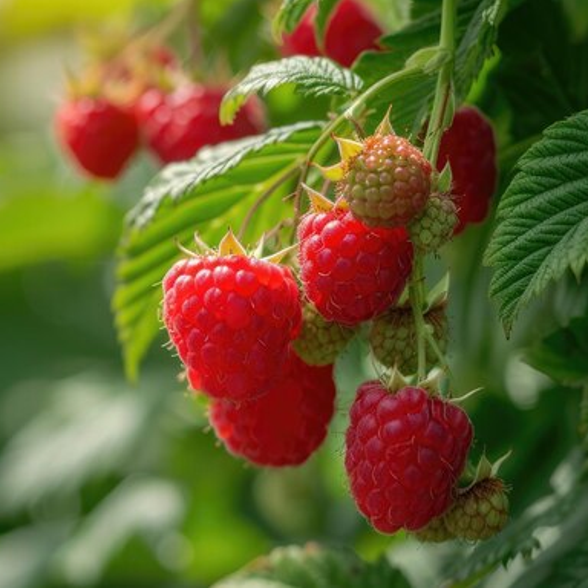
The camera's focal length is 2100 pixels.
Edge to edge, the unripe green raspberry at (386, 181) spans 0.013 m.
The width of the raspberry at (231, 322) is 0.021 m.
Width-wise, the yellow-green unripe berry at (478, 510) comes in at 0.010 m.
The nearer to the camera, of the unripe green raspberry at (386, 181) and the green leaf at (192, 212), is the unripe green raspberry.
